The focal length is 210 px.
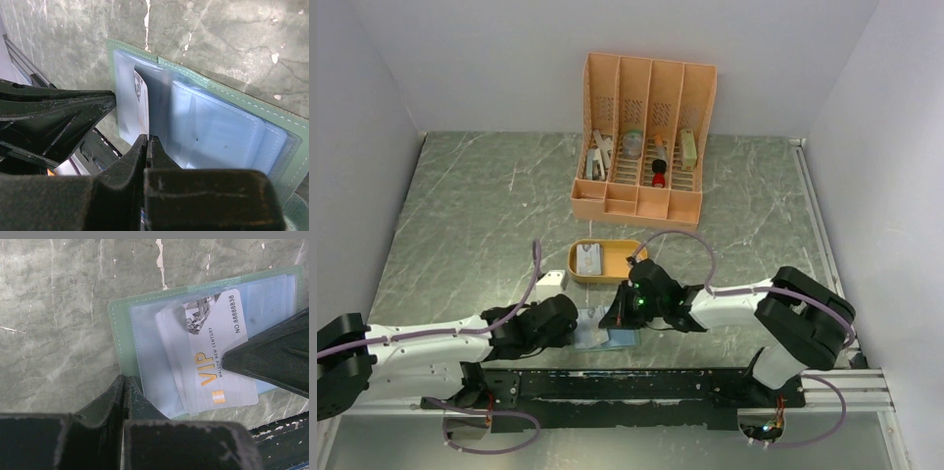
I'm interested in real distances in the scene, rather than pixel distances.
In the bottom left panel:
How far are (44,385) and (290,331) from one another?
0.153 meters

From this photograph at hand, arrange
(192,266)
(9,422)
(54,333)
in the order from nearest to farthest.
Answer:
(9,422), (54,333), (192,266)

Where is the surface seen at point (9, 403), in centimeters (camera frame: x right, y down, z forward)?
(-9.5, 3.3, 12.7)

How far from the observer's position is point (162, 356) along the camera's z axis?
0.500 ft

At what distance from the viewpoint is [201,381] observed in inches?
6.28

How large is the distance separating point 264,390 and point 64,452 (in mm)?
208

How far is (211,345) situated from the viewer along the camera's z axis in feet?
0.494

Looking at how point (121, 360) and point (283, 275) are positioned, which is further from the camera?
point (283, 275)

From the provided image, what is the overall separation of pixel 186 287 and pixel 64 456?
0.464ft

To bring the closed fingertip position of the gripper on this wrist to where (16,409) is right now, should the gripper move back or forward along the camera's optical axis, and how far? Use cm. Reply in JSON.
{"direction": "back", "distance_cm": 1.9}

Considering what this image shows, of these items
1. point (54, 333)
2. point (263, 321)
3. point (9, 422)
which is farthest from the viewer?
point (263, 321)

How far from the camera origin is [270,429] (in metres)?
0.221

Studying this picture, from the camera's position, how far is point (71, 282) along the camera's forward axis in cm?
12.4

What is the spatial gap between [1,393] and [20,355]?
0.094 ft

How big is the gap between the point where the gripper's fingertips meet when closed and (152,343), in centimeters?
3.2

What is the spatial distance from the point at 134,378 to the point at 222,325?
7.0 cm

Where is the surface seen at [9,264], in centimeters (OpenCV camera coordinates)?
(-8.2, -5.1, 11.0)

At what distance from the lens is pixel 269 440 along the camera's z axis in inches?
8.79

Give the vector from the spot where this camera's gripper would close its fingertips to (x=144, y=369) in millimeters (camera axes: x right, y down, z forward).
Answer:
(13, -8, 4)

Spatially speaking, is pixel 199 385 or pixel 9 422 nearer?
pixel 9 422

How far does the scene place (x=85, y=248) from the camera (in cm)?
12.3

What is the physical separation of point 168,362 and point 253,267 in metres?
0.099

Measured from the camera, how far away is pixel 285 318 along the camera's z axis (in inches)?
7.17

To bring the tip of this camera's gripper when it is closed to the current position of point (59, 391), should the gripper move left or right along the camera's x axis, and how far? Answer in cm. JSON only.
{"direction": "left", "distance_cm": 4.4}

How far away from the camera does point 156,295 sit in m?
0.145

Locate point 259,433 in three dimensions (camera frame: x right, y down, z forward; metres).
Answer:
(0.103, 0.079, 0.216)

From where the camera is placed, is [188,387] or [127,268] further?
[188,387]
